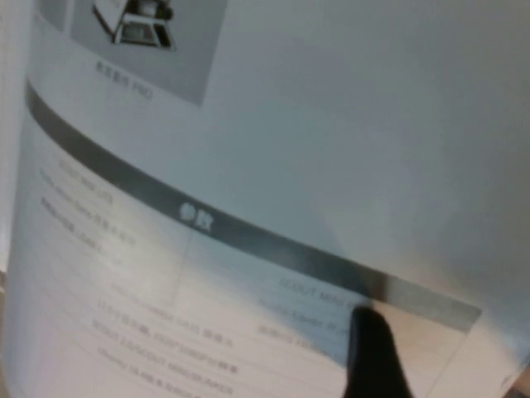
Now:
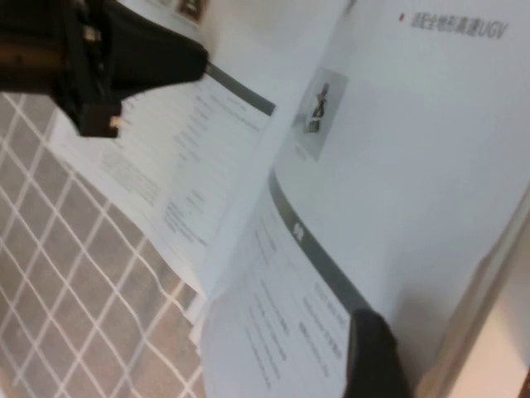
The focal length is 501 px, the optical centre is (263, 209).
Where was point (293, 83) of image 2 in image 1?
out of view
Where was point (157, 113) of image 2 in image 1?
out of view
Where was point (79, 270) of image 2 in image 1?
out of view
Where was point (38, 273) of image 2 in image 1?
out of view
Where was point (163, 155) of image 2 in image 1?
out of view
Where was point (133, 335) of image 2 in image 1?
out of view
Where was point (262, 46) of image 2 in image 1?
out of view
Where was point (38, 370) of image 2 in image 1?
out of view
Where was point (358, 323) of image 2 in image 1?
on the gripper
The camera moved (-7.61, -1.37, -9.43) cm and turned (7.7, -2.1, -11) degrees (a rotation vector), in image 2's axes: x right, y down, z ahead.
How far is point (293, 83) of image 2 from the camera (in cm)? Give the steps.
In image 1: out of view, so can't triangulate
Depth ≈ 28.0 cm
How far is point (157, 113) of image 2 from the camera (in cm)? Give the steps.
In image 1: out of view, so can't triangulate
Depth ≈ 35.2 cm
